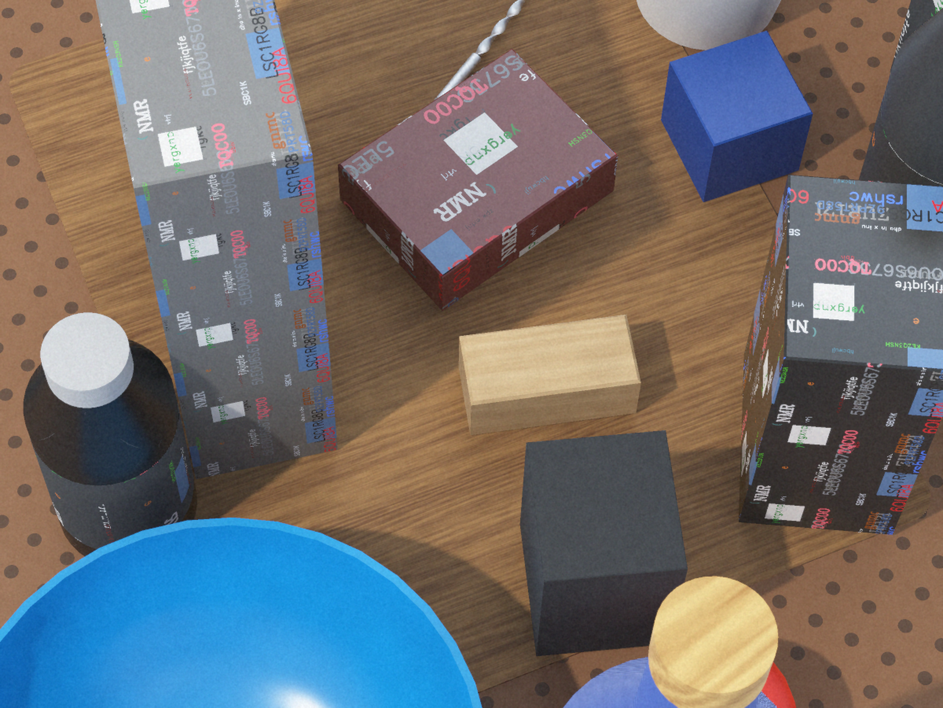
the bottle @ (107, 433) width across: 5.2 centimetres
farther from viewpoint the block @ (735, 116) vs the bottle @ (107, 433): the block
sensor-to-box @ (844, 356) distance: 78.9 centimetres
